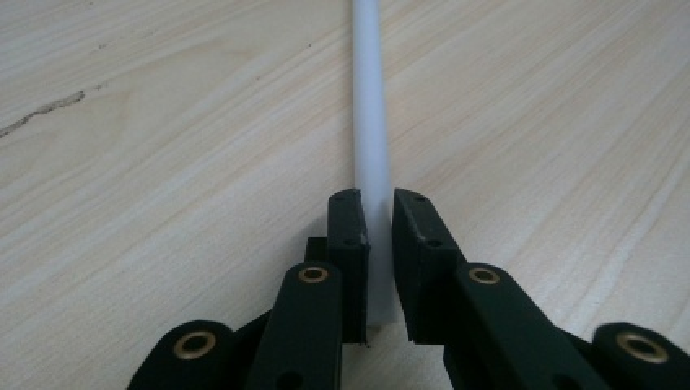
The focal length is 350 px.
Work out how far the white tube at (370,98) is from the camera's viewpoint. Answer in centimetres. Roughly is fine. about 13 cm
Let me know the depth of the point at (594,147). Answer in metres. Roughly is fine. about 0.14 m
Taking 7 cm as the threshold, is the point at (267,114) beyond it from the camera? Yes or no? yes
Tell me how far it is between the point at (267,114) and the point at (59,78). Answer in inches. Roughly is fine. about 4 in
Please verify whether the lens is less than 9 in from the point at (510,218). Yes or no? yes
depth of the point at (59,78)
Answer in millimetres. about 150 mm
